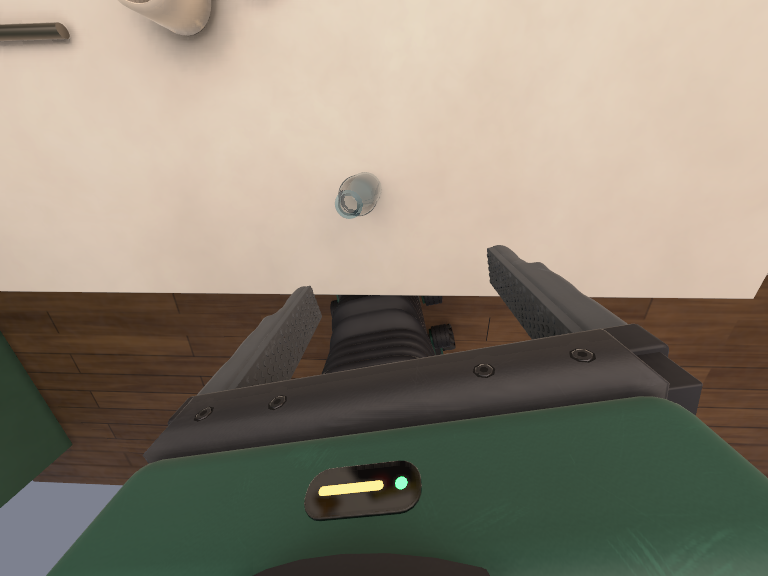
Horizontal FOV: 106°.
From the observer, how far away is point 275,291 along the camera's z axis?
51.4 centimetres

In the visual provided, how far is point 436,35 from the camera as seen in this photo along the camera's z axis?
0.36 meters

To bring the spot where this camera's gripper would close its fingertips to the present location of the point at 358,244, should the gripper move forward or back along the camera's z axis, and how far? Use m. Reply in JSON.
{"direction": "forward", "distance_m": 0.287}

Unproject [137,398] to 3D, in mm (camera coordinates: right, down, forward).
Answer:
(-1428, 640, 1691)

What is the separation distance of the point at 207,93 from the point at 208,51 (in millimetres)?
48

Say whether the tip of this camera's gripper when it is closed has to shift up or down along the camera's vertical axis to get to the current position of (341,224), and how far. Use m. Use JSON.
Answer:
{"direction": "up", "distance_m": 0.098}

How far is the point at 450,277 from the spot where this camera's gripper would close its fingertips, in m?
0.32

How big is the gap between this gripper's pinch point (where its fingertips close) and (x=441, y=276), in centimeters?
31.5

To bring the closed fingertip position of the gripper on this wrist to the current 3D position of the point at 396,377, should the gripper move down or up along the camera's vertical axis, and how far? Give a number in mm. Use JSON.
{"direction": "down", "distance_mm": 24}

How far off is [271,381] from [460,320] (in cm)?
132.9

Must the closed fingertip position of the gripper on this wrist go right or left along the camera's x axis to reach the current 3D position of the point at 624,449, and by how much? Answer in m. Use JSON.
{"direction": "right", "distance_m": 0.026}

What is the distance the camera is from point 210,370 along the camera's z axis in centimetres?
158.0

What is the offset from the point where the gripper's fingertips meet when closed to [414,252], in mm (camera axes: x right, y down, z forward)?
(40, -55, 288)

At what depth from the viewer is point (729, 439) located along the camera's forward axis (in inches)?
63.26

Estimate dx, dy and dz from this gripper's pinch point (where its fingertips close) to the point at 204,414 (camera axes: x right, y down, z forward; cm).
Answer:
(-5.6, 3.5, -11.1)

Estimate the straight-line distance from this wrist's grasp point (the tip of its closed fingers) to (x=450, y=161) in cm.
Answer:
30.4

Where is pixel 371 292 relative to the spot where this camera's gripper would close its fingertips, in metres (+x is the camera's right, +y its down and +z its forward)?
(-0.031, 0.010, 0.321)

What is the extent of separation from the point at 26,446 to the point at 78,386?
0.42 metres

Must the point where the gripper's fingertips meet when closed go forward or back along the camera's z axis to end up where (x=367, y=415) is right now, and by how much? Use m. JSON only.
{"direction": "back", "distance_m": 0.124}

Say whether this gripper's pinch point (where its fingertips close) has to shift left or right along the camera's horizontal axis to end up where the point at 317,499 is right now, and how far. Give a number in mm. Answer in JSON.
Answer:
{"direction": "left", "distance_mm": 20}
